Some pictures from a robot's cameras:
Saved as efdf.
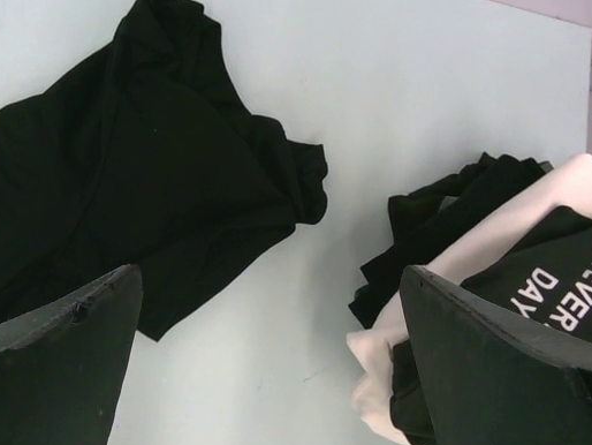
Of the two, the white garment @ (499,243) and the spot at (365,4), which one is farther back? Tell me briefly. the spot at (365,4)
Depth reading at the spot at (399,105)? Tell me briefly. About 43.9 centimeters.
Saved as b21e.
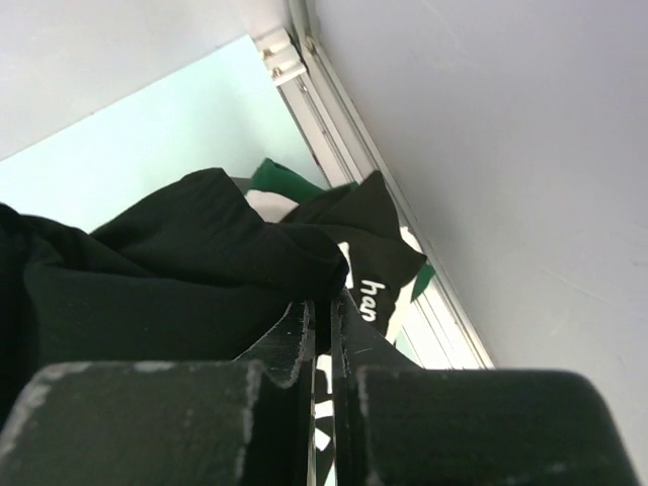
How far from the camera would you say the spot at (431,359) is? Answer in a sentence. I'd estimate 48.2 centimeters.
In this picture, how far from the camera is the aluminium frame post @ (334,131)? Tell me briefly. 53.3 centimeters, roughly.
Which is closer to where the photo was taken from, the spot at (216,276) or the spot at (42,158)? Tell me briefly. Looks like the spot at (216,276).
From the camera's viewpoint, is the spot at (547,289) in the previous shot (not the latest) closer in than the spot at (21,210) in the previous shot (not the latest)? Yes
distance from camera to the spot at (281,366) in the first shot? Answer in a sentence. Its depth is about 38.0 centimeters.
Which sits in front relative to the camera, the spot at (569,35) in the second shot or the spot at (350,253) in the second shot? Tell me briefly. The spot at (569,35) in the second shot.
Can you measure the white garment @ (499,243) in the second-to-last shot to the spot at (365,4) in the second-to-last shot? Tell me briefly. Roughly 28.2 centimeters in a straight line.
